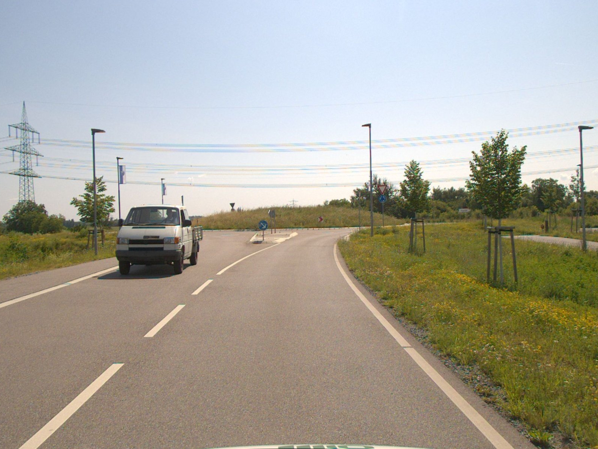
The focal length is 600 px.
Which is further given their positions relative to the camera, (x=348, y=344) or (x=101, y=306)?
(x=101, y=306)

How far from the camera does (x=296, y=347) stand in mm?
7265

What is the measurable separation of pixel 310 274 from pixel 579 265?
32.3 ft

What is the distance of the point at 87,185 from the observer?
30.4 m

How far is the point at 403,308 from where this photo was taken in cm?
995

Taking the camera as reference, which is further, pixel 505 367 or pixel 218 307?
pixel 218 307

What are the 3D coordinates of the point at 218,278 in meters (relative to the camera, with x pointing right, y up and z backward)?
(-2.06, -1.32, -15.36)

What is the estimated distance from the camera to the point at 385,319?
9225 mm

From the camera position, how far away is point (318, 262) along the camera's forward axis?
821 inches

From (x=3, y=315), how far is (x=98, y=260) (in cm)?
1342

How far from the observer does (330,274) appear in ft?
54.8

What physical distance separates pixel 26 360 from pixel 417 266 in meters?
11.6

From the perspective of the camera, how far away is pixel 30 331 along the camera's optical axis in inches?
331

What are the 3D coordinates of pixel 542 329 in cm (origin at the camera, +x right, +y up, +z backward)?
(309, -126, -770)

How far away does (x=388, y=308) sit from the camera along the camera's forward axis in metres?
10.3

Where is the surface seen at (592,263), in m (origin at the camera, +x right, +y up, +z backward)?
(10.00, -1.27, -20.64)

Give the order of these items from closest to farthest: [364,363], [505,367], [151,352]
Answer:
[505,367]
[364,363]
[151,352]

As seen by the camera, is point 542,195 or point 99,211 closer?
point 99,211

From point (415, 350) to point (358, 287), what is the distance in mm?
6483

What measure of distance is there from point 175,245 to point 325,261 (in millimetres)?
6351

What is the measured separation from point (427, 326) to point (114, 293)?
22.7 feet

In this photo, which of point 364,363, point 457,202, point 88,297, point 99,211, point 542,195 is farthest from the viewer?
point 457,202

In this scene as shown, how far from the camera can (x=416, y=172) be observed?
30715 millimetres
